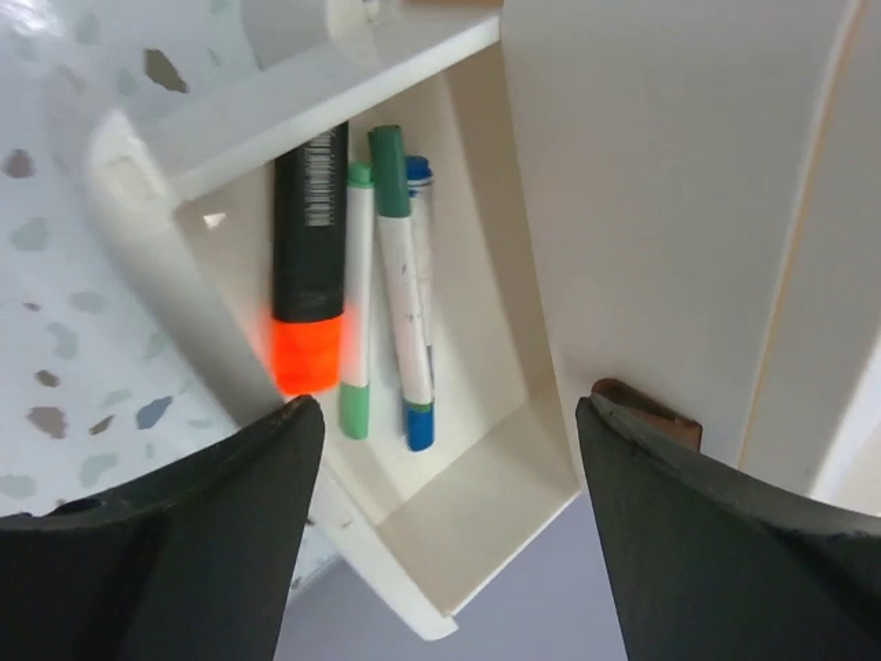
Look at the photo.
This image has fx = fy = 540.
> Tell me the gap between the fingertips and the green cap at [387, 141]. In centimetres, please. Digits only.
10.2
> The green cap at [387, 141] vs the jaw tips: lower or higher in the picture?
higher
